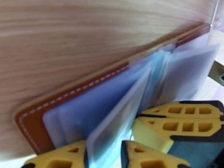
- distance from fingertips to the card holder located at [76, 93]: 0.04 m
